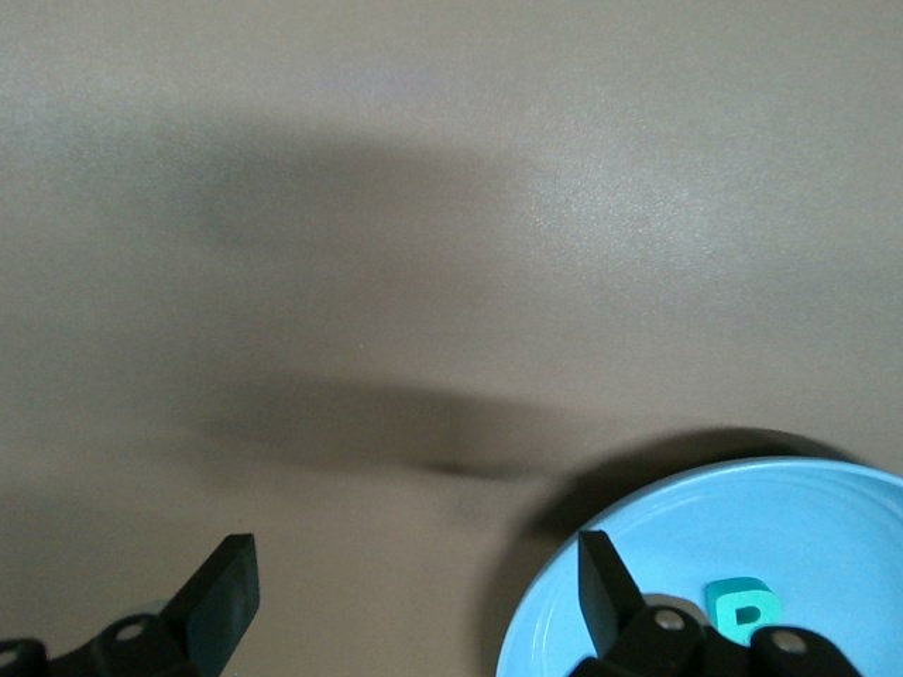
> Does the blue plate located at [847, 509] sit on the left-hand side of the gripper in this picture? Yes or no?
no
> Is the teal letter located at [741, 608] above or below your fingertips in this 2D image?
The teal letter located at [741, 608] appears below the fingertips in the 2D image.
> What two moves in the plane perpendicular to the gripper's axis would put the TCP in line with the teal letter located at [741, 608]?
Shift 12.6 centimetres to the right and 5.4 centimetres down.
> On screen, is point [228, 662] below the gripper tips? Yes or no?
Yes.
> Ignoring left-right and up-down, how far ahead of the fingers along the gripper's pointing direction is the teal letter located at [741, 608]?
About 4.6 centimetres along the axis.
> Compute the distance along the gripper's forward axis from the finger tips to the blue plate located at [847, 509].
4.0 centimetres from the fingertips.
